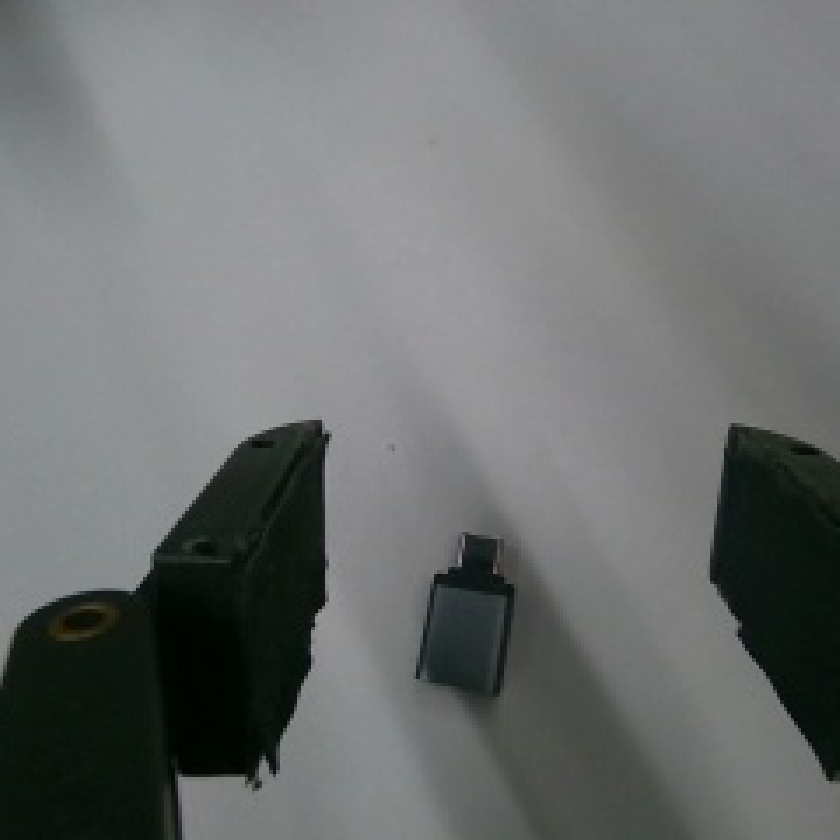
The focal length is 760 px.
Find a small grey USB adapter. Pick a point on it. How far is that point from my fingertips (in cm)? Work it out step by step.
Where the fingertips would meet: pixel (506, 478), depth ≈ 11.2 cm
Small grey USB adapter: pixel (467, 614), depth ≈ 12.9 cm
Ahead = object depth - fingertip depth = 12.9 - 11.2 = 1.7 cm
Right of the fingertips ≈ -0.5 cm
Down from the fingertips ≈ 2.4 cm
Total distance = sqrt(ahead^2 + right^2 + down^2) = sqrt(1.7^2 + (-0.5)^2 + 2.4^2) = 3.0 cm
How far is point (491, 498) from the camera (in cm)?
14.3
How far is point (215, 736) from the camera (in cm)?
7.0
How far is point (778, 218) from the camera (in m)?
0.157
